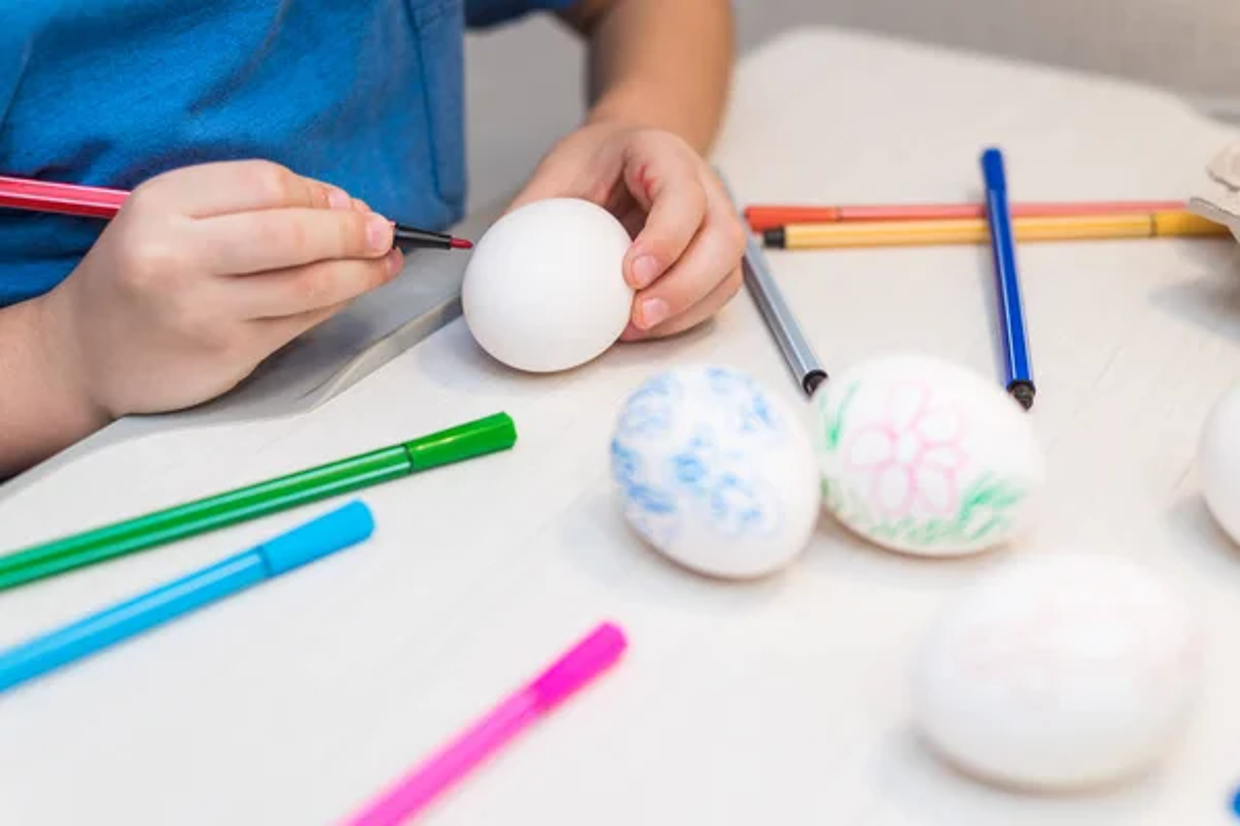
farther-by the blue marker located at (1007, 281) vs the egg with pink flower design located at (926, 457) (centimetres)	11.6
distance the orange marker located at (982, 232) to the blue marker cap located at (317, 537) (centimetres)	23.8
depth diff the blue marker cap located at (317, 537) - the white egg located at (1059, 674) (centimetres)	7.2
depth reading for the orange marker located at (982, 232) (centimetres)	62.6
3D distance between the egg with pink flower design located at (926, 457) and the blue marker located at (1007, 281) (centimetres)	13.1
true distance the spot at (1199, 519) to the egg with blue flower design located at (716, 471) (centimetres)	12.2
more distant of the egg with blue flower design located at (716, 471) / the spot at (199, 81)	spot at (199, 81)
distance the white egg located at (1059, 674) to the spot at (180, 79) (centimetres)	29.9
